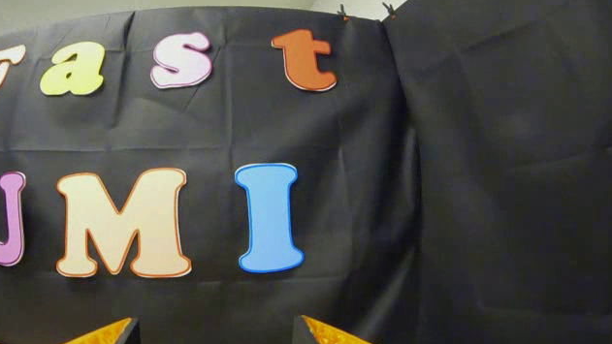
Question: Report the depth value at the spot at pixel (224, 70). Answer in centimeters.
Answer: 99.1 centimeters.

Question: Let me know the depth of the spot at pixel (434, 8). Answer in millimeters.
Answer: 956 millimeters.

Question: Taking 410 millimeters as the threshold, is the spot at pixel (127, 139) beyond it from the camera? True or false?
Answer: True.

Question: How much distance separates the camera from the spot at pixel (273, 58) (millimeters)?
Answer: 1059 millimeters.

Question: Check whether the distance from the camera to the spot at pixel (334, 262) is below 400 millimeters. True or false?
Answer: False.

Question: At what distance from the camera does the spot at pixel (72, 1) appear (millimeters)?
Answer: 1948 millimeters.

